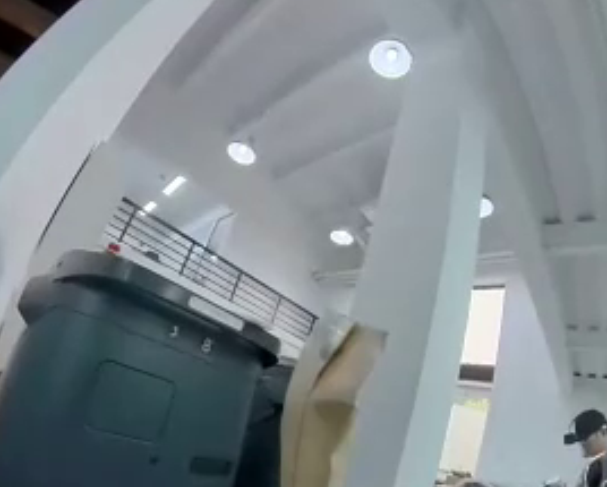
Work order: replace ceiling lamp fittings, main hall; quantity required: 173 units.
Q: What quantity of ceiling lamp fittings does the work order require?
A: 173 units
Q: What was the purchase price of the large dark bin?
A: The photo cannot show that.
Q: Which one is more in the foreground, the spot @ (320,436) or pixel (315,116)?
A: the spot @ (320,436)
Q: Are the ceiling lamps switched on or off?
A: The ceiling lamps are switched on.
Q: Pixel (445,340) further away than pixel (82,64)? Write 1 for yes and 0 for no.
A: 1
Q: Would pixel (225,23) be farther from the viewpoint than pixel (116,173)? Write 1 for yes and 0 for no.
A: 1
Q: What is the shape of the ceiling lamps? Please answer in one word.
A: Round
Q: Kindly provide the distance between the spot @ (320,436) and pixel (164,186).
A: approximately 6.4 m
